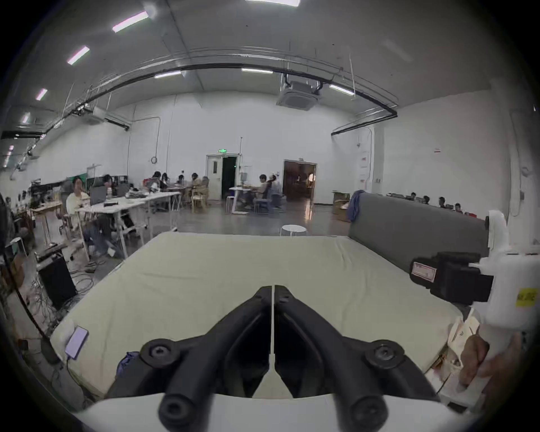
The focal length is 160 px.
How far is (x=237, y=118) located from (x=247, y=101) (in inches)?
39.19

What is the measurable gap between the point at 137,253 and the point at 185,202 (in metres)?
4.80

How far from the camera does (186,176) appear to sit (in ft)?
21.23

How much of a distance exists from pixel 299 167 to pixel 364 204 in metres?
6.72

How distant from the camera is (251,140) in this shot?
659.7cm

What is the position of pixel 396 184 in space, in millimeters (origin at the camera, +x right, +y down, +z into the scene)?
(5709, -1464, 5678)

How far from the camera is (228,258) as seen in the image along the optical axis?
3.411 ft

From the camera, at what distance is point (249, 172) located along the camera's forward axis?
6.92 meters

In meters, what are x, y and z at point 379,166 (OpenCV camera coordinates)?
(5.309, -2.441, 6.396)

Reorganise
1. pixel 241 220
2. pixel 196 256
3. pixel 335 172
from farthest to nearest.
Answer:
pixel 335 172
pixel 241 220
pixel 196 256

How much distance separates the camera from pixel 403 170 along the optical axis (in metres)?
5.26

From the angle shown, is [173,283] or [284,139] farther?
[284,139]

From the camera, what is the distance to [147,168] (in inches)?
236.33

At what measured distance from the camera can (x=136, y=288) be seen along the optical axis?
565 millimetres

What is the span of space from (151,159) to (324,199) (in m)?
8.78

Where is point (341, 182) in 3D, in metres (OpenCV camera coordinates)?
(3.692, -1.734, 7.649)

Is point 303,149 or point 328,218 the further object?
point 303,149

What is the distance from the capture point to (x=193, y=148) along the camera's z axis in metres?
6.25

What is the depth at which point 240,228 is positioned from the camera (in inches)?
132.79

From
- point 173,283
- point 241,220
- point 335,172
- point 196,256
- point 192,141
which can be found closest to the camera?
point 173,283

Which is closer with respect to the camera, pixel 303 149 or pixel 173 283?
pixel 173 283

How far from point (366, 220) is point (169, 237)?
6.075ft

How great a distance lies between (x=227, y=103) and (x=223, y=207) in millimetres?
4924
